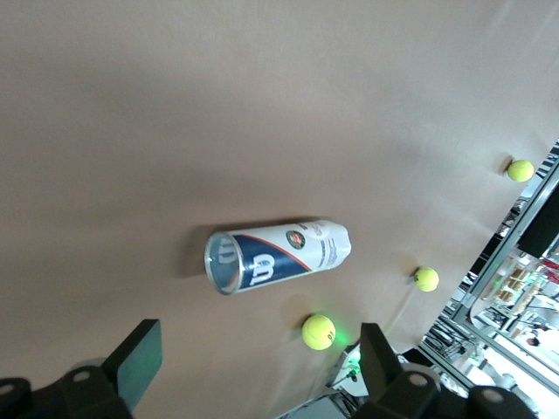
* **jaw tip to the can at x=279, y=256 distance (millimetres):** 233
